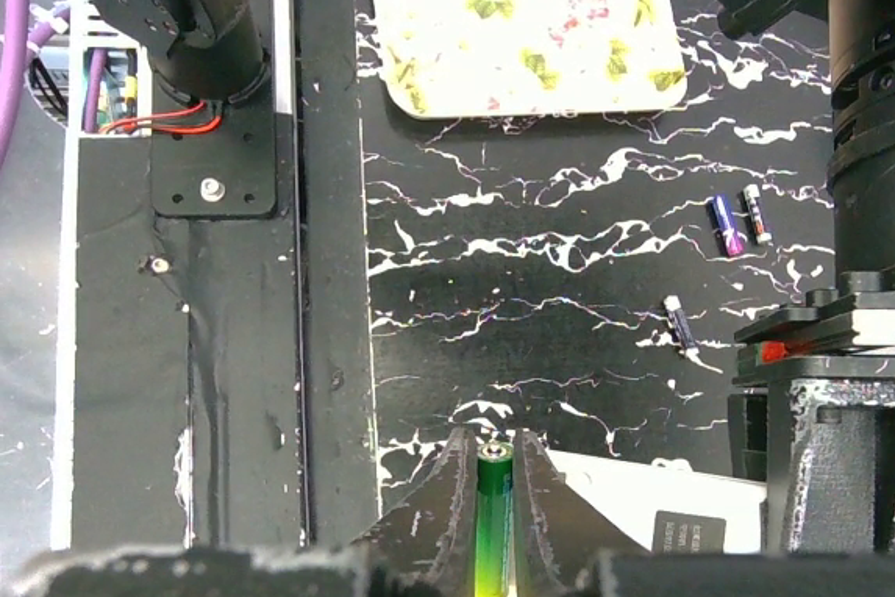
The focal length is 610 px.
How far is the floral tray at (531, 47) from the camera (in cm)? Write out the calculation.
Actual size ≈ 21.9 cm
Edges: (378, 52), (680, 52)
Size in the image = 680 - 378 = 302 px
Distance from the camera = focal length * actual size / size in the image = 610 * 21.9 / 302 = 44.2 cm
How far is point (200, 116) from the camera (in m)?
0.37
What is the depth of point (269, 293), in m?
0.37
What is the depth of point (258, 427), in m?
0.35
